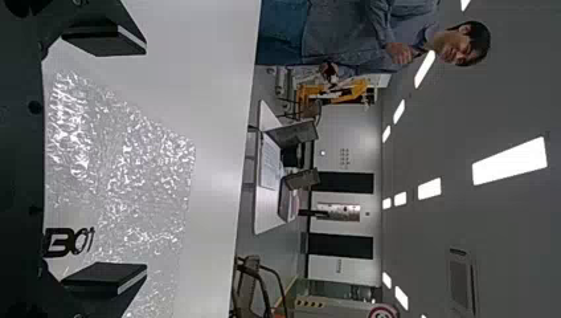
(1) Ranking pixel <269, 187> and pixel <392, 82> by distance from the camera, which comes out farther?
Solution: Pixel <392, 82>
(2) Between pixel <307, 113> and pixel <307, 281>, which is further from where the shot was taken?
Solution: Pixel <307, 281>
(3) Depth of pixel <384, 127> from the viewer, in m? Round it.
Solution: Roughly 9.3 m
(4) What distance is pixel <322, 190> from the camera at, in m? Round it.
Solution: Roughly 9.6 m
(5) Find the distance between pixel <327, 232> and the camera. Give it in m. Round it.
Solution: Roughly 9.6 m
